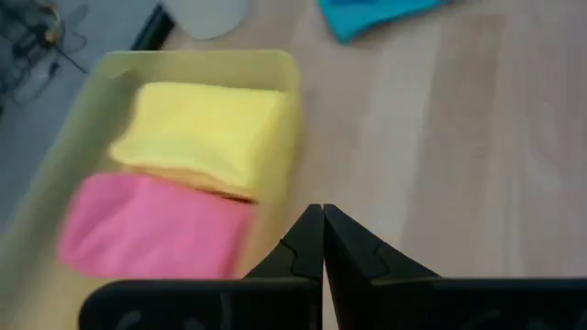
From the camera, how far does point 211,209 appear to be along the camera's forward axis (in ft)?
0.657

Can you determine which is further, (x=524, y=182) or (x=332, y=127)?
(x=332, y=127)

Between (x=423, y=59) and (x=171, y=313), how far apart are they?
0.911 feet

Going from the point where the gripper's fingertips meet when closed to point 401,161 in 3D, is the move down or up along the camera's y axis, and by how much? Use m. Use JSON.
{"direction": "up", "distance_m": 0.024}

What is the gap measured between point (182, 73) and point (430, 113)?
212 millimetres

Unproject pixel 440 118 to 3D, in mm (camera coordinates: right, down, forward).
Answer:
(114, -39, 233)

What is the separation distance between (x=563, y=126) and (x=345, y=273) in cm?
23.1

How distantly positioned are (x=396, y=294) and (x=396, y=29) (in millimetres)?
284

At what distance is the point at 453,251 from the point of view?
0.196 m

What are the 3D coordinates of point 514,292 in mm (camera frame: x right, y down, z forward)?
(26, 15, 35)

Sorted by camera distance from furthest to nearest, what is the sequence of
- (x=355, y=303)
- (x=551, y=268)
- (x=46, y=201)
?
(x=46, y=201)
(x=551, y=268)
(x=355, y=303)

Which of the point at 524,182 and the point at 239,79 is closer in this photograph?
the point at 524,182

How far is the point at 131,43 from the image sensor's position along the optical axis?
33.7 cm

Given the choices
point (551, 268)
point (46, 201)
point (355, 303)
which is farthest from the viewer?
point (46, 201)

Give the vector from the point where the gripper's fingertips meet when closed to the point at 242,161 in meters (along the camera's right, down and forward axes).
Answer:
(-0.047, -0.023, 0.098)

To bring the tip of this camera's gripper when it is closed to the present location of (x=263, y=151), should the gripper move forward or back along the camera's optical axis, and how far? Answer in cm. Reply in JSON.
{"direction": "forward", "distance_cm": 10.3}

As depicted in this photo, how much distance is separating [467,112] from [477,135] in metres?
0.021

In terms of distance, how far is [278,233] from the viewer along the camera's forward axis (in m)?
0.229

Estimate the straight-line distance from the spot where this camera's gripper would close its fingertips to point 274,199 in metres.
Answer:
0.125

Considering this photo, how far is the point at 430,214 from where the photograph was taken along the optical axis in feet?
0.684

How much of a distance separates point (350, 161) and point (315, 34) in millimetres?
144

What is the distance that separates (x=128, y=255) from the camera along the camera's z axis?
0.209 m

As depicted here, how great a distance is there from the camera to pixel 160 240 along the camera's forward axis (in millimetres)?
204

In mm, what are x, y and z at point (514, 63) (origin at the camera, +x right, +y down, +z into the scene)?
(175, -83, 236)

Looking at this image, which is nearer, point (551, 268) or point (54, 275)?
point (551, 268)

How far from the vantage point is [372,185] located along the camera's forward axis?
0.226 meters

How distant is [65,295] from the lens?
233 mm
